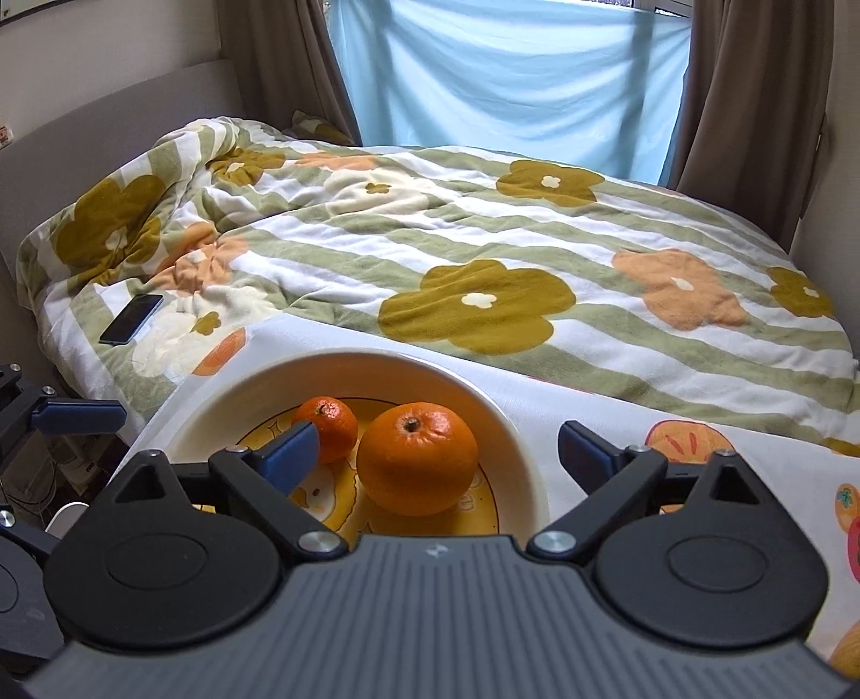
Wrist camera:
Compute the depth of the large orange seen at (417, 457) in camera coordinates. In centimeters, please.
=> 16.7 centimeters.
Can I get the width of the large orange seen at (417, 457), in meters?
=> 0.056 meters.
